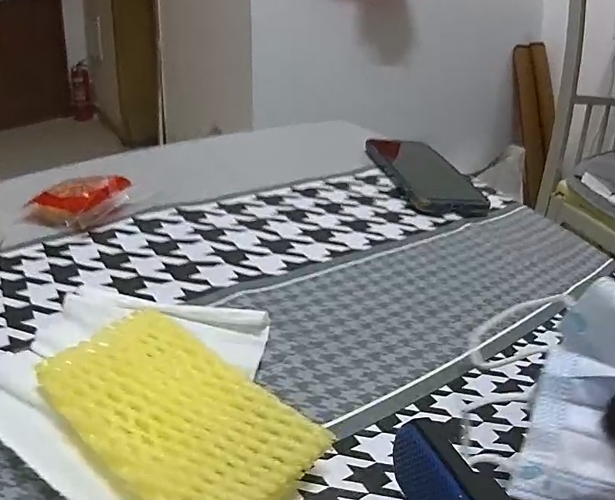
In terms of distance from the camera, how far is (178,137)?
1.967 meters

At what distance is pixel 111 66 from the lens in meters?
2.645

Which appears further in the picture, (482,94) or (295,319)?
(482,94)

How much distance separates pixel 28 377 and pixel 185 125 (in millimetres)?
1820

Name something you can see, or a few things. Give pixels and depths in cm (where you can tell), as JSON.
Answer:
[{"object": "red packet", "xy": [76, 196], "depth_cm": 34.0}, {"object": "dark phone", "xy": [424, 186], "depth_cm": 43.0}, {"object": "mask", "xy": [602, 363], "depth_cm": 15.5}, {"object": "yellow foam net", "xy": [182, 427]}]

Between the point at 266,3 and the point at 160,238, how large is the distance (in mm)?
1146

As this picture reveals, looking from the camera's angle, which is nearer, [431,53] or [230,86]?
[230,86]

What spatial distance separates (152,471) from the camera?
0.480ft

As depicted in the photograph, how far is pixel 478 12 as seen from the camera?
5.680 ft

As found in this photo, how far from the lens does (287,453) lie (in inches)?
6.42

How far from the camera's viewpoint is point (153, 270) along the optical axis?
30.0 centimetres

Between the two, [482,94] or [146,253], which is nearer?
[146,253]

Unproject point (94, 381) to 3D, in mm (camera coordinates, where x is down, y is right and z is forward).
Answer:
(53, -84, 173)

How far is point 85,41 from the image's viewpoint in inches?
126.28

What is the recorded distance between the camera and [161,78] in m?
1.970

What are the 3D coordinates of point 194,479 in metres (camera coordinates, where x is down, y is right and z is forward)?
(0.078, -0.036, 0.146)

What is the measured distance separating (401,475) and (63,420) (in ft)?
0.462

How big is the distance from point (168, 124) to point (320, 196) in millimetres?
1801
